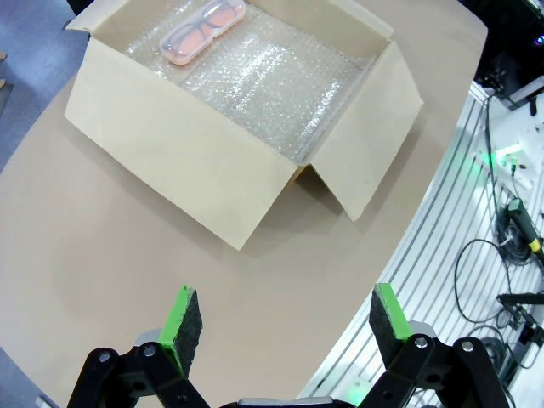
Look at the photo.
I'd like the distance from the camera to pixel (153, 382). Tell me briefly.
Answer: The depth is 0.078 meters.
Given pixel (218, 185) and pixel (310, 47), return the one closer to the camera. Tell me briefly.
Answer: That would be pixel (218, 185).
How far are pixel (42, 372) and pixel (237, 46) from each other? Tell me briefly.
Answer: My estimate is 0.611 meters.
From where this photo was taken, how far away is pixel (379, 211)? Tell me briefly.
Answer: Around 0.440 meters.
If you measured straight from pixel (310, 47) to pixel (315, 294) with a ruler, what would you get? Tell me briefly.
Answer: Roughly 0.393 meters in a straight line.
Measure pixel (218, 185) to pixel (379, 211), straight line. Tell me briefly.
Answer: Somewhere around 0.239 meters.
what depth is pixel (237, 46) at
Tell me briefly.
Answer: 0.451 meters.
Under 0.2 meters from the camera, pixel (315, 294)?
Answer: No
